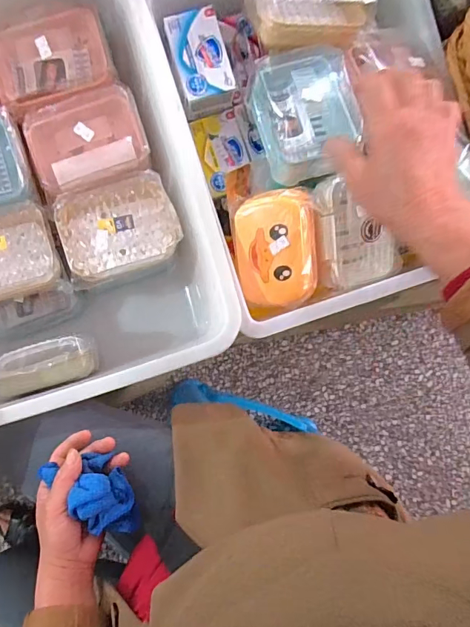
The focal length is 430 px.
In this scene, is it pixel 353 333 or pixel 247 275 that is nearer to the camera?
pixel 247 275

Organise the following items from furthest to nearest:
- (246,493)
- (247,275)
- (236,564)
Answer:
(247,275) → (246,493) → (236,564)

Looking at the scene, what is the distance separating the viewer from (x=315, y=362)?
110.7 cm

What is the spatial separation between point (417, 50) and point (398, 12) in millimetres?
58

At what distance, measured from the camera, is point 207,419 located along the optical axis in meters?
0.50

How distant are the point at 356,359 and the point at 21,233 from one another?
0.87 meters

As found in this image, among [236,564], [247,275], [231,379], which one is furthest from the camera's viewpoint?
[231,379]

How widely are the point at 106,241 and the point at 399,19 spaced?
44.2 cm

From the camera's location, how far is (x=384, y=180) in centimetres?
41.4

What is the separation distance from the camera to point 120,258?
49.6 centimetres

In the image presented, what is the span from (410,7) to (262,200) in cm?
29.4

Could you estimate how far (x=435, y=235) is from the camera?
15.30 inches

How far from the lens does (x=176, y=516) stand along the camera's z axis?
0.37 m

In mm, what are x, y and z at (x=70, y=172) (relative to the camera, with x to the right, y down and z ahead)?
(-193, -157, 511)

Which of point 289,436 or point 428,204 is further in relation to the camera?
point 289,436

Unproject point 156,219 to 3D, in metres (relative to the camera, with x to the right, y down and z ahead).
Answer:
(-0.094, -0.103, 0.513)

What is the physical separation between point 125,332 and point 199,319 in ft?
0.35

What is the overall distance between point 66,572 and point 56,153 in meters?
0.48

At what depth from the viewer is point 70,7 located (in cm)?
56.5

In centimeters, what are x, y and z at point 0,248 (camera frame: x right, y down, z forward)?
(-26.9, -7.1, 47.8)

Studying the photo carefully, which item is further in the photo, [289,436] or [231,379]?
[231,379]

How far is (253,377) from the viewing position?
3.530ft

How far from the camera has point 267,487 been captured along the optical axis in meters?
0.37
